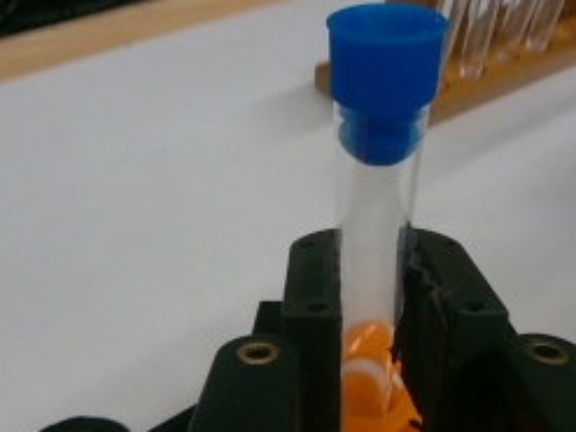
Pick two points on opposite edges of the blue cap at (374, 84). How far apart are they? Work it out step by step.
True size ~ 1.3 cm
Endpoints: (332, 84), (437, 84)
Apparent size = 437 - 332 = 105 px
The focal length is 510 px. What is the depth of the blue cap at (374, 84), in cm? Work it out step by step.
Distance = focal length * true size / apparent size = 510 * 1.3 / 105 = 6.3 cm
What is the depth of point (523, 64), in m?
0.305
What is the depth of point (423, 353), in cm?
8.4
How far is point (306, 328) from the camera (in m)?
0.075
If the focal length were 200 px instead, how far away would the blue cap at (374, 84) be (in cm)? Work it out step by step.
Distance = focal length * true size / apparent size = 200 * 1.3 / 105 = 2.5 cm
